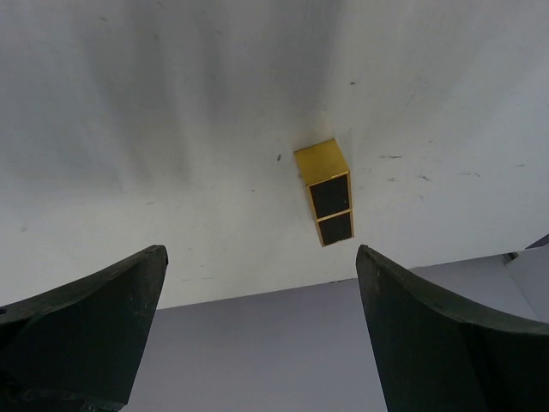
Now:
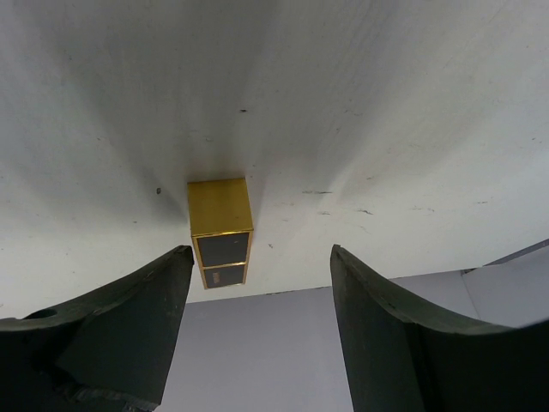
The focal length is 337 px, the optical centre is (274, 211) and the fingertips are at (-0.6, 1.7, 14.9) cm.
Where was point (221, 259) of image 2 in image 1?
[331, 208]
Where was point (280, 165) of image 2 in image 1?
[368, 130]
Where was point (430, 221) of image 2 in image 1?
[476, 187]
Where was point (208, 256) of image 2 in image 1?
[320, 205]
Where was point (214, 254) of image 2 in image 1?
[324, 203]
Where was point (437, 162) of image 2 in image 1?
[484, 123]
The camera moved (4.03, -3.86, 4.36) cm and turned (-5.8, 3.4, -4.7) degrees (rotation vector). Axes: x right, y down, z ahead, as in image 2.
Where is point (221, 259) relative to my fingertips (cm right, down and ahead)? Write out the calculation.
Match in image 1: (331, 208)
Lens distortion: small
Without the rotation = (331, 208) rotated by (5.8, -3.4, 4.7) degrees = (312, 178)
Parallax in x = 312 − 221 = 91 px
Pixels from centre = 312 − 274 = 38 px
Depth = (focal length × move right − pixels from centre × move ahead) ÷ parallax = (337 × 4.03 − 38 × 4.36) ÷ 91 = (1358.11 − 165.68) ÷ 91 = 1192.43 ÷ 91 = 13.1 cm
Right of the camera = (x − centre x) × depth ÷ focal length = (221 − 274) × 13.1 ÷ 337 = -2.1 cm
Down from the camera = (y − centre y) × depth ÷ focal length = (259 − 211) × 13.1 ÷ 337 = 1.9 cm
Offset = (right, down, depth) − fingertips = (-2.1, 1.9, 13.1) − (-0.6, 1.7, 14.9) = (-1.5, 0.2, -1.8) cm
Between the fingers? maybe
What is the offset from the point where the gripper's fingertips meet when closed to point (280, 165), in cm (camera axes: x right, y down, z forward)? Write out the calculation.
Match in image 1: (368, 130)
Lens distortion: small
Without the rotation = (368, 130) rotated by (5.8, -3.4, 4.7) degrees = (357, 102)
Parallax in x = 357 − 280 = 77 px
Pixels from centre = 357 − 274 = 83 px
Depth = (focal length × move right − pixels from centre × move ahead) ÷ parallax = (337 × 4.03 − 83 × 4.36) ÷ 77 = (1358.11 − 361.88) ÷ 77 = 996.23 ÷ 77 = 12.9 cm
Right of the camera = (x − centre x) × depth ÷ focal length = (280 − 274) × 12.9 ÷ 337 = 0.2 cm
Down from the camera = (y − centre y) × depth ÷ focal length = (165 − 211) × 12.9 ÷ 337 = -1.8 cm
Offset = (right, down, depth) − fingertips = (0.2, -1.8, 12.9) − (-0.6, 1.7, 14.9) = (0.8, -3.5, -2.0) cm
Between the fingers? no
